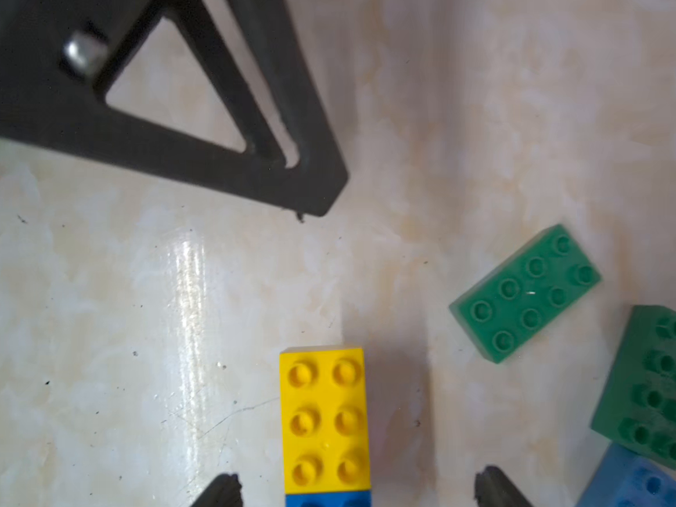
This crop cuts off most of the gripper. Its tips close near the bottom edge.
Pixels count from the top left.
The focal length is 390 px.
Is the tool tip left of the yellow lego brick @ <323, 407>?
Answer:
no
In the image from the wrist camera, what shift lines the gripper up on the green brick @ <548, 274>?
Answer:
3.4 in to the right, 0.2 in up
